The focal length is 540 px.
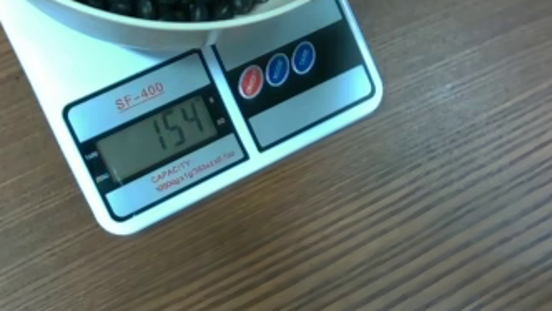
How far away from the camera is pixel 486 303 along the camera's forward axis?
298 mm

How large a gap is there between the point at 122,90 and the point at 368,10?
14.3 cm

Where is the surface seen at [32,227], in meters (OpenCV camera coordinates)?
(-0.110, 0.032, 0.229)

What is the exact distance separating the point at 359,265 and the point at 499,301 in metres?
0.081

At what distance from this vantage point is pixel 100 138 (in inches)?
8.87

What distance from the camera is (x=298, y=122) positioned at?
0.851ft

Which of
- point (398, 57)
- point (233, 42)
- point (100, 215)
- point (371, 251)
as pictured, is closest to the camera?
point (100, 215)

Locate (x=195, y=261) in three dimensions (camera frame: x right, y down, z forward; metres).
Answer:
(-0.039, 0.050, 0.251)

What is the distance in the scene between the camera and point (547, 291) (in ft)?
1.020

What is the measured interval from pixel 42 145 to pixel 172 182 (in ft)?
0.206

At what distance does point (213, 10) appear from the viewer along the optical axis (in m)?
0.225

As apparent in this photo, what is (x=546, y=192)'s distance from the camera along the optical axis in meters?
0.319

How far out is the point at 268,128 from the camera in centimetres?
25.4

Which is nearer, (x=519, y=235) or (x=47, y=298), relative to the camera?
(x=47, y=298)

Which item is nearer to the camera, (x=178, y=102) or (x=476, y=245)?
(x=178, y=102)

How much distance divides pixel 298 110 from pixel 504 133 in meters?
0.127

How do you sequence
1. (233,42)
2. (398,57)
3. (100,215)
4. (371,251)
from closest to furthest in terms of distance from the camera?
(100,215)
(233,42)
(371,251)
(398,57)

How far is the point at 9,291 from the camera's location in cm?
22.2

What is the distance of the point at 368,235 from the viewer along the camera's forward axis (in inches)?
11.09

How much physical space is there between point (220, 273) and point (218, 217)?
27mm

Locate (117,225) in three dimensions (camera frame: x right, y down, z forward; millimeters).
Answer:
(-69, 30, 227)

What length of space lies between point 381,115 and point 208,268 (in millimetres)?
120

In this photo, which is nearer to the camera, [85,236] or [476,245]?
[85,236]
